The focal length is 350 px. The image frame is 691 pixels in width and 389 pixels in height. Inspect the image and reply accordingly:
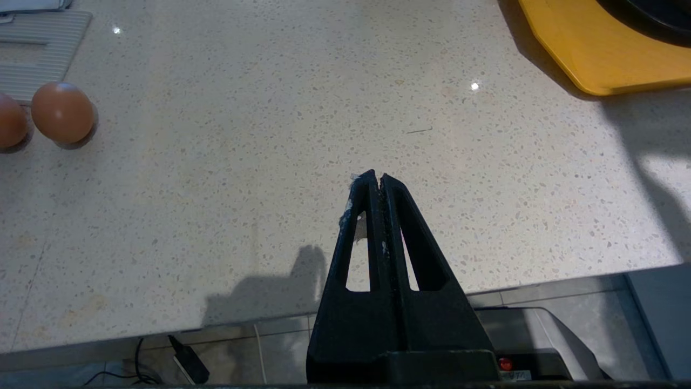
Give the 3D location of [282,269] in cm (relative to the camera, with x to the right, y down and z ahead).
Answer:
(-5.2, 5.8, 28.4)

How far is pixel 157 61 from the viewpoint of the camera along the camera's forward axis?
36.4 cm

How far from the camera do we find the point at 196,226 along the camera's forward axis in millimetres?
298

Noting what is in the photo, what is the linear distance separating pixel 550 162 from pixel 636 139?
91 millimetres

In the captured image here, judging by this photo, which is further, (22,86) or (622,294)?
(622,294)

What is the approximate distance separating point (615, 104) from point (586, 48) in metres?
0.071

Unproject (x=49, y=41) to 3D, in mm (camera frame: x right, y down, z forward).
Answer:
(-314, -166, 369)

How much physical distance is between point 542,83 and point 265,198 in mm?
299

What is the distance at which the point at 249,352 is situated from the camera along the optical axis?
1.007 metres

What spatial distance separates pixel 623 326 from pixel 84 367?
1525mm

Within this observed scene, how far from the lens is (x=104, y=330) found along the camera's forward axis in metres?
0.269

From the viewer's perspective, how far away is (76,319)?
10.71 inches

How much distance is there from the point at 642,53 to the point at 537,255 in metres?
0.263

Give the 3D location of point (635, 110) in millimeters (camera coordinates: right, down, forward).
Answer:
(285, -86, 342)

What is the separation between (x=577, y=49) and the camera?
369 millimetres

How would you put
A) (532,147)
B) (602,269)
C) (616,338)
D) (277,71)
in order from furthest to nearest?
(616,338) → (277,71) → (532,147) → (602,269)

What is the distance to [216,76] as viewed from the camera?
0.357 m

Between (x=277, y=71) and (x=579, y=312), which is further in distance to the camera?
(x=579, y=312)

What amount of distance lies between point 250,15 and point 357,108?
17.1cm

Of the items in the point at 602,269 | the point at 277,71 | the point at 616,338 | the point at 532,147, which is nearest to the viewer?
the point at 602,269

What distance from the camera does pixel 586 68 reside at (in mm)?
359

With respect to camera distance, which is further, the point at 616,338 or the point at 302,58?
the point at 616,338

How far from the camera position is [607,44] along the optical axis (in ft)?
1.218
